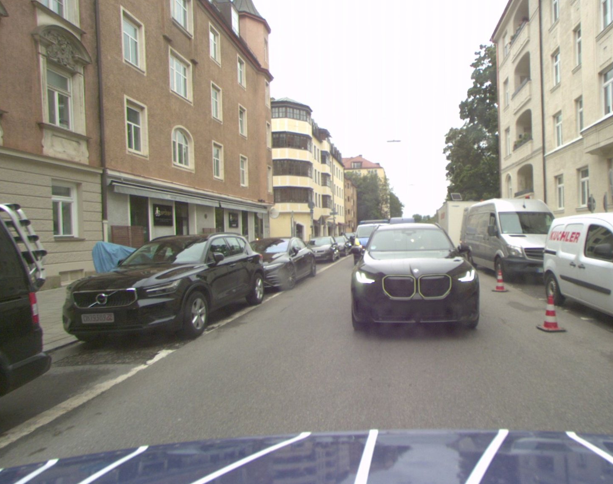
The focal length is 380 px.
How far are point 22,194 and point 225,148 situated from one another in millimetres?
13211

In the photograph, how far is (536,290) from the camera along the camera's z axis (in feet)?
30.8

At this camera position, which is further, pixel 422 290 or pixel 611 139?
pixel 611 139

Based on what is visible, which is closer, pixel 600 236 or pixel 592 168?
pixel 600 236

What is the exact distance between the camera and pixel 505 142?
29758 mm

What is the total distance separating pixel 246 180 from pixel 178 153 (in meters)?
8.23

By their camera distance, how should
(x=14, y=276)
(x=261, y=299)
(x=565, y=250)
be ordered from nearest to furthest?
(x=14, y=276) < (x=565, y=250) < (x=261, y=299)

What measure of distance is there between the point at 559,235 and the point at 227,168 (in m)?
20.5

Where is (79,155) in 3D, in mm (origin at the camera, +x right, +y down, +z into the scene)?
(-7004, -2748, 13653)

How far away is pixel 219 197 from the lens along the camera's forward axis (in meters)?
22.7

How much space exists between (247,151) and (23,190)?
656 inches

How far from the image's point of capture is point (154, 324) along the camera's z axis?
580 cm

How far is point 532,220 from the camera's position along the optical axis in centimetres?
1131

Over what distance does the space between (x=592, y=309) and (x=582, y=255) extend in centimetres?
89

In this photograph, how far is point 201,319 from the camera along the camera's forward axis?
6.58 m

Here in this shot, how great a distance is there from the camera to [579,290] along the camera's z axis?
563 centimetres

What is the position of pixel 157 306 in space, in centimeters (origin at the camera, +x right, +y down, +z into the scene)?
(-198, 88, 573)

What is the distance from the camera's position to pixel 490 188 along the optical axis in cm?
4436

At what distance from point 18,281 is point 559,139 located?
2430 centimetres

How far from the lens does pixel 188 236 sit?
20363 millimetres

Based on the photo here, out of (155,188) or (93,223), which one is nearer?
(93,223)

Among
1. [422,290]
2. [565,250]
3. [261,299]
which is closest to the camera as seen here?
[422,290]

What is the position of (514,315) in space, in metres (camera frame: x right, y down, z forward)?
(3.96, 1.41, 6.73)
